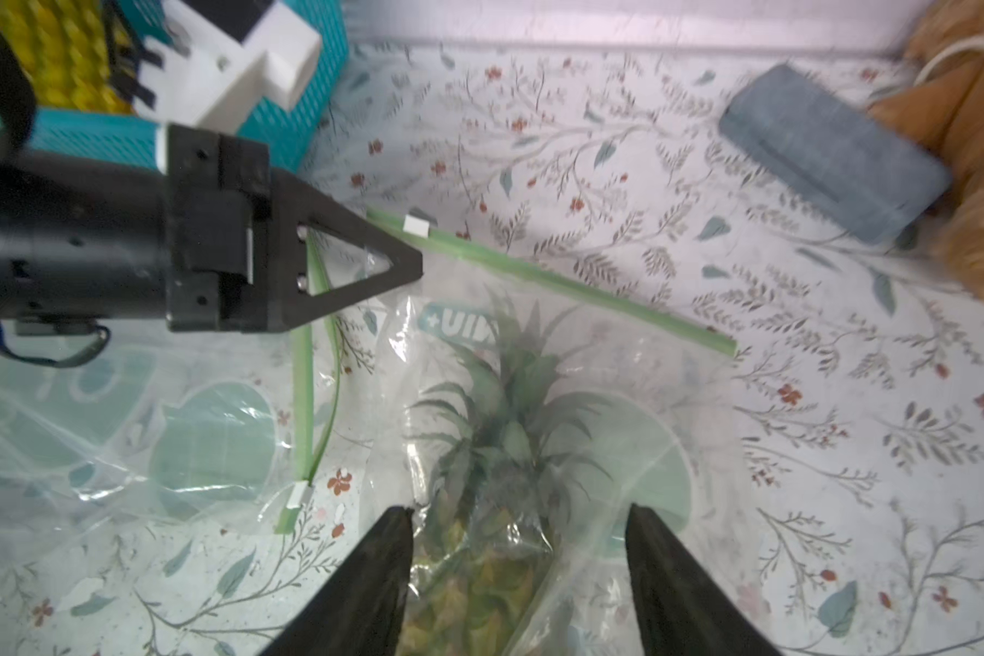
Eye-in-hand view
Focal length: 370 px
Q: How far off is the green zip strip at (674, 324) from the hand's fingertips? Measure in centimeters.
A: About 22.8 centimetres.
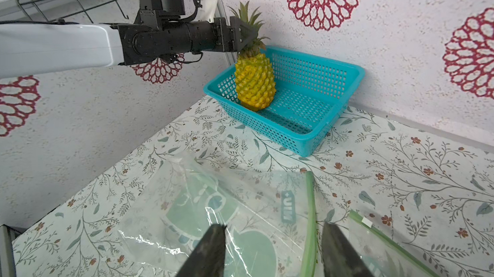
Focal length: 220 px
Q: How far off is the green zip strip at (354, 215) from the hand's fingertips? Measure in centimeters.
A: About 31.0 centimetres.
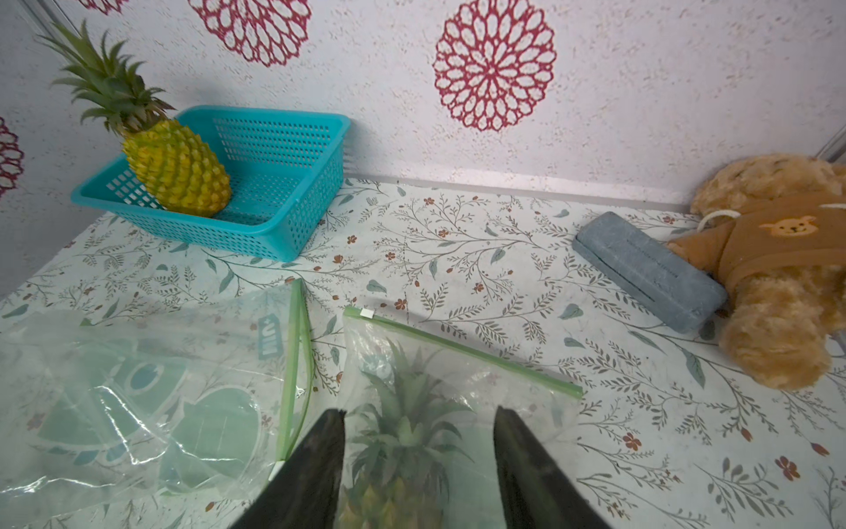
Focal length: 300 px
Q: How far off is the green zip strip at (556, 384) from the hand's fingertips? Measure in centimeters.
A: About 27.9 centimetres.
